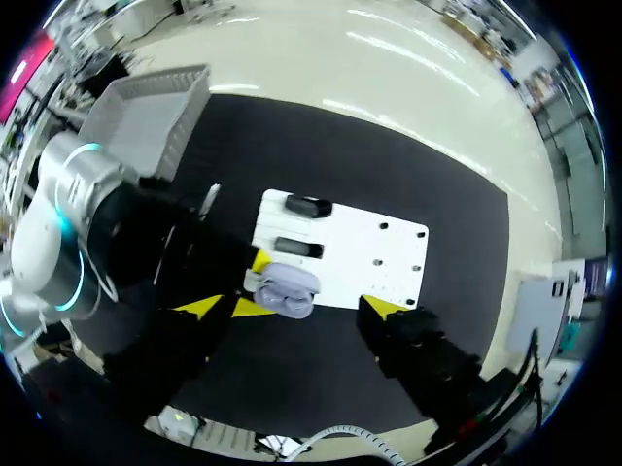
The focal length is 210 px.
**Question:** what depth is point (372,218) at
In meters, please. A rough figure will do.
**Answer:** 0.32 meters

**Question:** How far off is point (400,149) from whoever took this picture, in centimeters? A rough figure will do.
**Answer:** 34 centimeters

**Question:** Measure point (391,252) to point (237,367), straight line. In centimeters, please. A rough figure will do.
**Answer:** 32 centimeters

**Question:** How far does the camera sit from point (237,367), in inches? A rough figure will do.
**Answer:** 11 inches

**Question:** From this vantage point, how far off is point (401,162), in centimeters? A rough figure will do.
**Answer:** 34 centimeters

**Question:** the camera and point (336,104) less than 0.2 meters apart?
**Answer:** no

